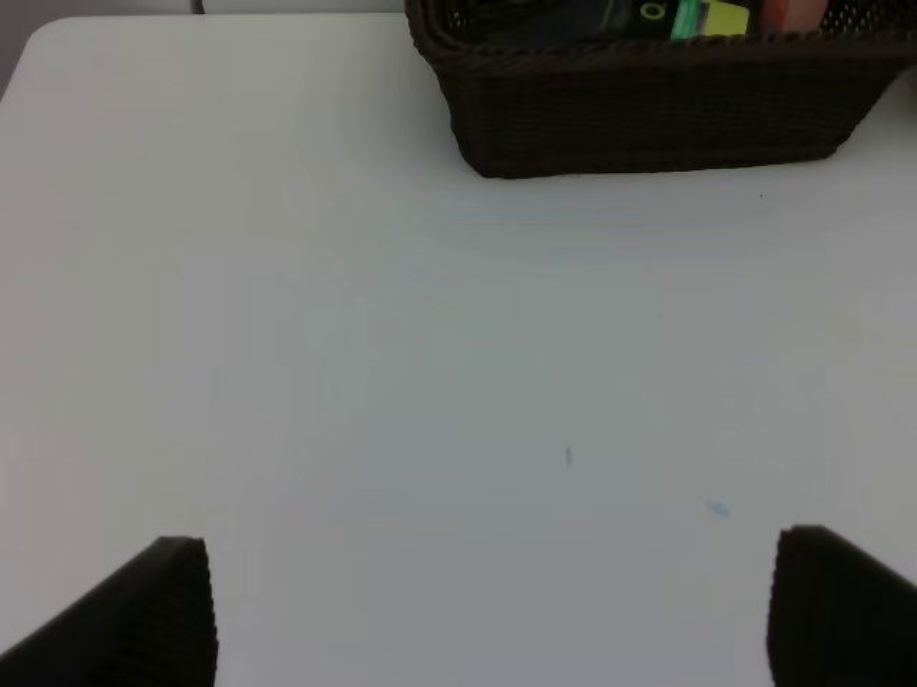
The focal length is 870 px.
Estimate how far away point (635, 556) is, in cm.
39.5
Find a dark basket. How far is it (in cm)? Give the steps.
Pixel: (644, 115)
Opposite edges: (442, 88), (884, 88)
Size in pixels = 884 - 442 = 442 px
Real size ≈ 24.5 cm
Depth = focal length * real size / size in pixels = 870 * 24.5 / 442 = 48.2 cm
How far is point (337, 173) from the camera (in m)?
0.539
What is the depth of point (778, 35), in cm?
45.2
